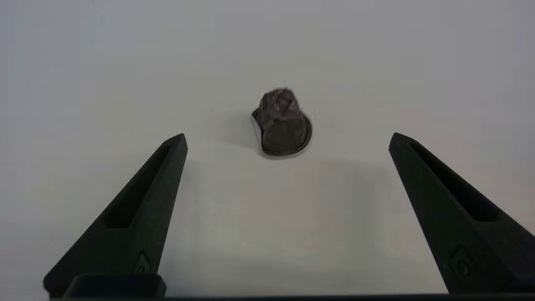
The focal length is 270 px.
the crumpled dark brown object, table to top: 3.0 centimeters
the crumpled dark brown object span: 3.7 centimeters
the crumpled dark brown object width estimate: 2.4 centimeters
